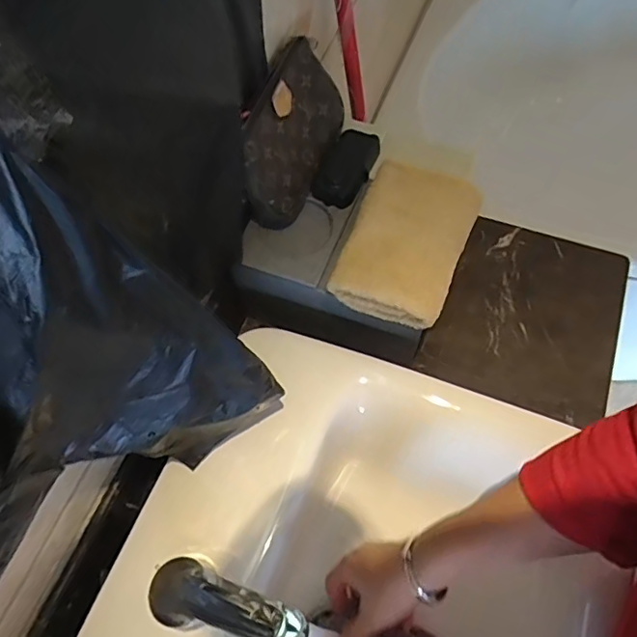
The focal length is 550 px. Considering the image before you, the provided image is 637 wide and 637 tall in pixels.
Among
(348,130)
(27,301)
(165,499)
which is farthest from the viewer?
(348,130)

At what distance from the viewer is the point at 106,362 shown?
35.7 cm

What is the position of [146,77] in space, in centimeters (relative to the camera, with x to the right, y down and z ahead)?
(-13.9, -19.4, 44.1)

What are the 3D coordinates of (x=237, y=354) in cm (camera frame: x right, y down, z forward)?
(-6.4, 2.9, 43.2)

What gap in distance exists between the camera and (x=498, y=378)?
0.677 meters

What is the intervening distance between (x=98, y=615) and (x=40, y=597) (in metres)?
0.068

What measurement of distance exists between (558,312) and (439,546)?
0.407m

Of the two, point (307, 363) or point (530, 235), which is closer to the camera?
point (307, 363)

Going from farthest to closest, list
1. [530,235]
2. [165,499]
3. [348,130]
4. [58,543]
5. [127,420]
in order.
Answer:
[530,235] → [348,130] → [165,499] → [58,543] → [127,420]

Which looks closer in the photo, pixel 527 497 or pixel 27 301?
pixel 27 301

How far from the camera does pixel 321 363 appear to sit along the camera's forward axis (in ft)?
1.961

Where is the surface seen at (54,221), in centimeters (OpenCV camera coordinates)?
(-13.2, -4.8, 27.3)

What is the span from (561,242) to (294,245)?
411mm

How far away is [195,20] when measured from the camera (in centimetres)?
42.5

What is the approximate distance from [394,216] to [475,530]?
312 millimetres

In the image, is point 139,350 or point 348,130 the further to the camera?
point 348,130

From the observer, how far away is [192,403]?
44.6 centimetres

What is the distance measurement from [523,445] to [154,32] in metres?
0.506

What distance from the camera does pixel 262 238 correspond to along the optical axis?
626mm

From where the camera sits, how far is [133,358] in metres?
0.373

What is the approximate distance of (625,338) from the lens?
1.230 metres

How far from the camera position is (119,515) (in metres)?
0.554

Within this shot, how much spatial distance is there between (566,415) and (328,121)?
466 mm
